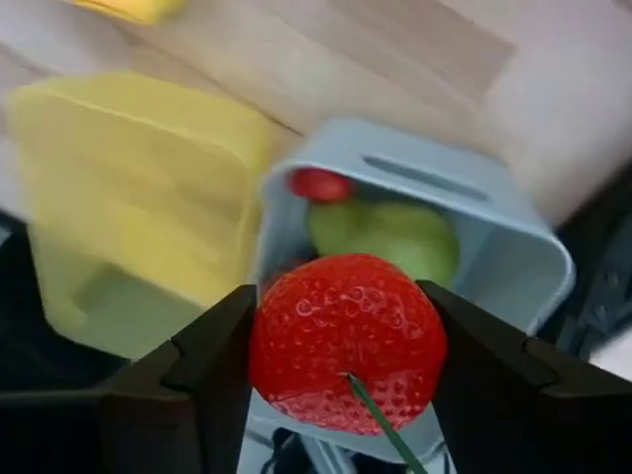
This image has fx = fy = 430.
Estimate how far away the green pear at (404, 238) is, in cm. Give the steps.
Actual span ≈ 8.7 cm
Opposite edges: (308, 214), (459, 253)
Span in the image = √((459 − 308)² + (253 − 214)²) = 156 px
Depth = focal length × actual span ÷ span in the image = 430 × 8.7 ÷ 156 = 24.0 cm
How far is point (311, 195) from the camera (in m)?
0.246
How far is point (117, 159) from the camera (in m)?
0.295
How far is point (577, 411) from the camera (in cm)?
5.1
